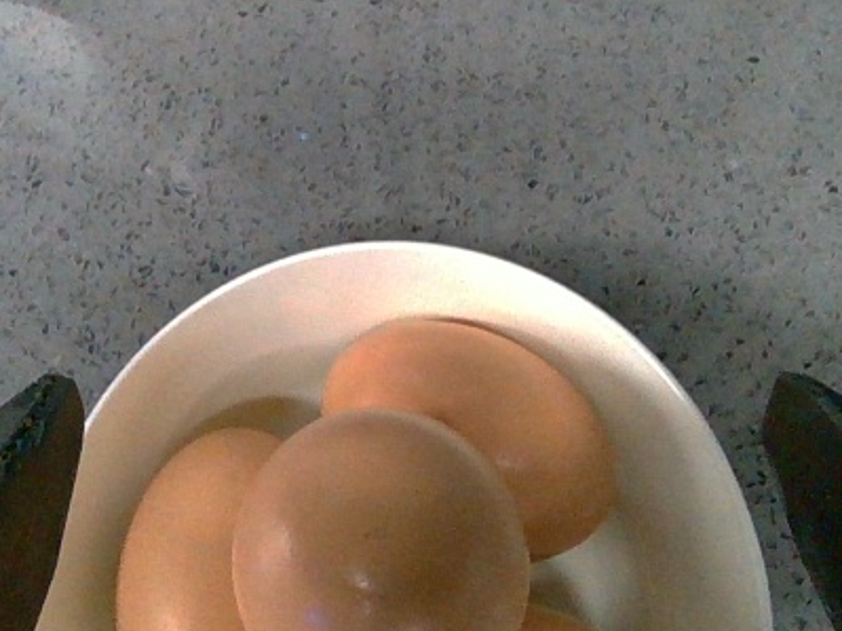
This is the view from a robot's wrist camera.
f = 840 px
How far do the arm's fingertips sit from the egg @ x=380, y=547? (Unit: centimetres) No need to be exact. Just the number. 2
